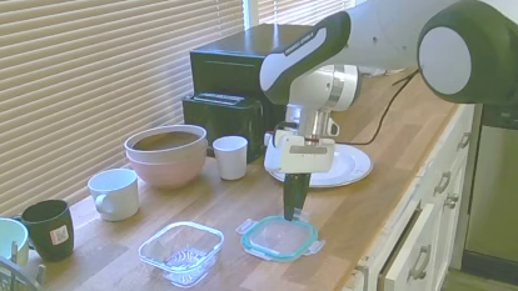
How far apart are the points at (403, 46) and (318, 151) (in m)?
0.400
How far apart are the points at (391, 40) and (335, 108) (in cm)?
24.9
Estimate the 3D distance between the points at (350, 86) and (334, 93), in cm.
3.1
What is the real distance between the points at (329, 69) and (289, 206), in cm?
28.8
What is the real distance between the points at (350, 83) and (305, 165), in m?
0.200
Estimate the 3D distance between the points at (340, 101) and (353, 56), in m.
0.179
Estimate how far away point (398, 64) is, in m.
0.672
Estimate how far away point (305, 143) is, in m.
0.963
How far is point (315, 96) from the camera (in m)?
0.845
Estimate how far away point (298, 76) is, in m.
0.780
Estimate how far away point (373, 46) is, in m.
0.659
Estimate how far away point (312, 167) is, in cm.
99.8
